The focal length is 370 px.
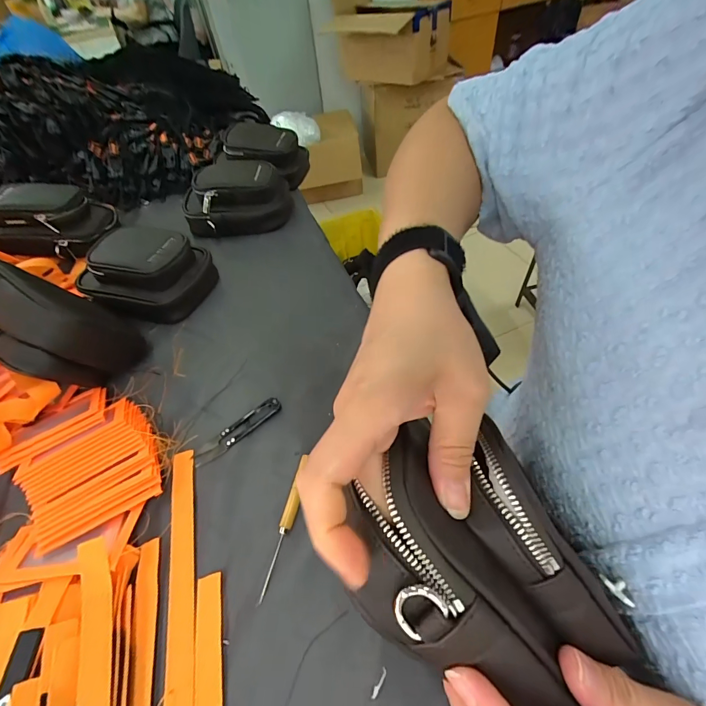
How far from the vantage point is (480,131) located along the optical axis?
27.3cm

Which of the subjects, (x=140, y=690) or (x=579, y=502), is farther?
(x=140, y=690)

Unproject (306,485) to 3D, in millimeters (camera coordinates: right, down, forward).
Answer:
(-19, 55, 151)

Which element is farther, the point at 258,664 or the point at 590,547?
the point at 258,664

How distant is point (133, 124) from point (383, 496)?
2.688 feet

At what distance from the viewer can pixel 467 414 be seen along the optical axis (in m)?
0.172

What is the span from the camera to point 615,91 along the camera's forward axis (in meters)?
0.208

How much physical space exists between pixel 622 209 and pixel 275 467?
0.334m

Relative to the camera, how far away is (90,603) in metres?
0.282

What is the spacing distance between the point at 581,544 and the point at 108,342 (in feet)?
1.496

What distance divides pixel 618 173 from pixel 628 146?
1.3 cm

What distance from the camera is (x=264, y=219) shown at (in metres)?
0.601

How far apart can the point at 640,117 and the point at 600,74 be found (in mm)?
41

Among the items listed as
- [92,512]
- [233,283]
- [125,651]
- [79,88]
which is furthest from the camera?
[79,88]

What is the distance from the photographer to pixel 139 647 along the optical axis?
10.89 inches

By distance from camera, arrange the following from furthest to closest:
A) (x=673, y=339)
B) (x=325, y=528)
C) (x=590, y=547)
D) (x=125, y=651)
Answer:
(x=125, y=651), (x=590, y=547), (x=673, y=339), (x=325, y=528)

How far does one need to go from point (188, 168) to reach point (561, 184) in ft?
2.173

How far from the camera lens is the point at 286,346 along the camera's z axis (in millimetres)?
465

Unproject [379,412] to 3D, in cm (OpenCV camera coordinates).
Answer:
(1.1, 2.5, 15.5)

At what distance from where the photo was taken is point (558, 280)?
0.242m

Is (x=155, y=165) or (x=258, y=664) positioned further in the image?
(x=155, y=165)

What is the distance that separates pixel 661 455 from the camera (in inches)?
7.18

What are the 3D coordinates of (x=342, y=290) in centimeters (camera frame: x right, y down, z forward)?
(-1.4, -8.7, 50.5)
